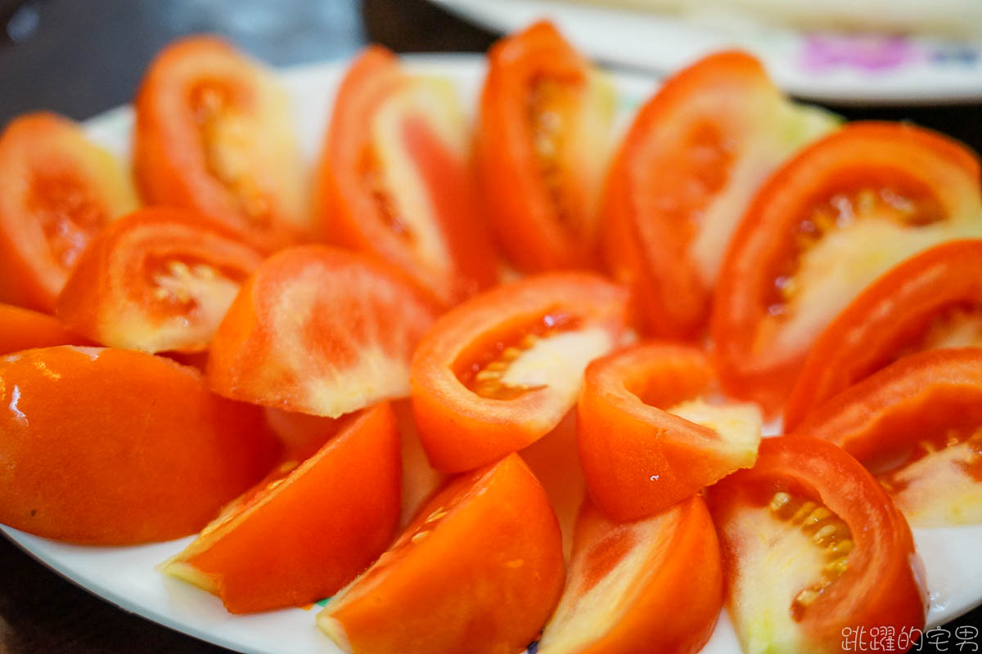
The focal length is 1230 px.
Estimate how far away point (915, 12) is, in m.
0.329
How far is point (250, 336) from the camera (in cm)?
21.8
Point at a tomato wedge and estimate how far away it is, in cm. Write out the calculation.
Location: (695, 182)
Opposite edges: (640, 312), (752, 57)
Span in pixels = √((752 - 640)² + (312 - 57)²) = 279 px
Actual span ≈ 6.0 cm
Distance = focal length · actual span / span in pixels = 1230 · 6.0 / 279 = 26.5 cm
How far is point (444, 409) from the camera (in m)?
0.216
